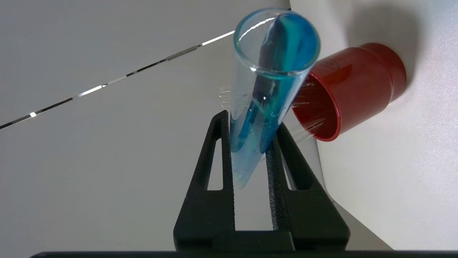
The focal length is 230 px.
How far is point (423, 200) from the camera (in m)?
0.280
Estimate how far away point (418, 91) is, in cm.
22.6
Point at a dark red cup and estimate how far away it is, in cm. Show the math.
Pixel: (352, 90)
Edge pixels: (329, 56), (367, 119)
Span in the image = √((367 - 329)² + (119 - 56)²) = 74 px
True span ≈ 7.3 cm
Depth = focal length × true span / span in the image = 230 × 7.3 / 74 = 22.7 cm
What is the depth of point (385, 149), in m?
0.301
